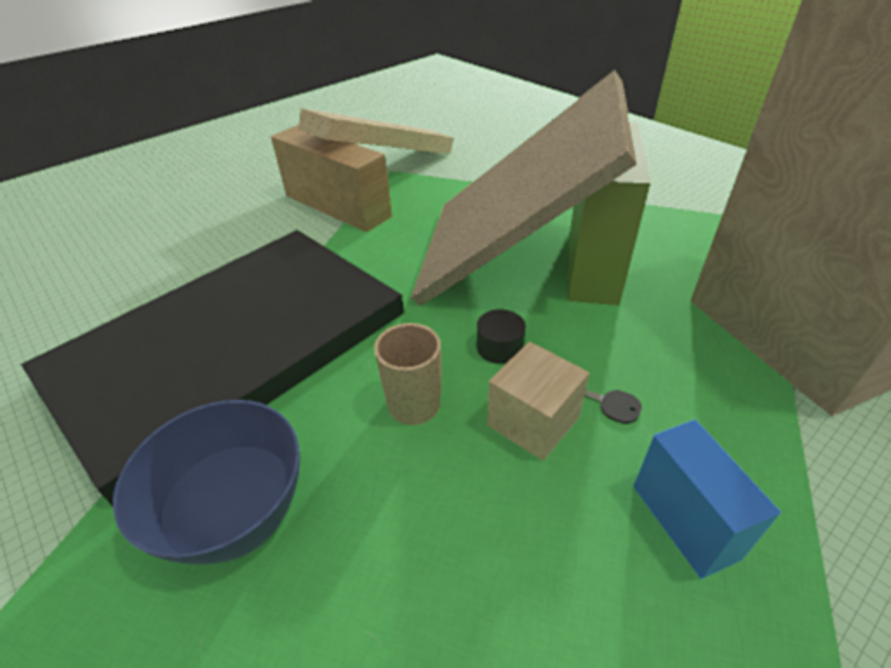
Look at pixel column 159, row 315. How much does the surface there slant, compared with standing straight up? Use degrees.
~90 deg
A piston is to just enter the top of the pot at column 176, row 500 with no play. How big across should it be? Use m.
~0.097 meters
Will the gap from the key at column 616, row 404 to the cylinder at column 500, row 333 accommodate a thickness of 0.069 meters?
No
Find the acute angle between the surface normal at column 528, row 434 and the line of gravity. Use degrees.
~90 deg
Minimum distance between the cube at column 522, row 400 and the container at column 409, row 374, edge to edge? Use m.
~0.034 meters
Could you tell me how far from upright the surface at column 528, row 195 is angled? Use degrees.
~48 deg
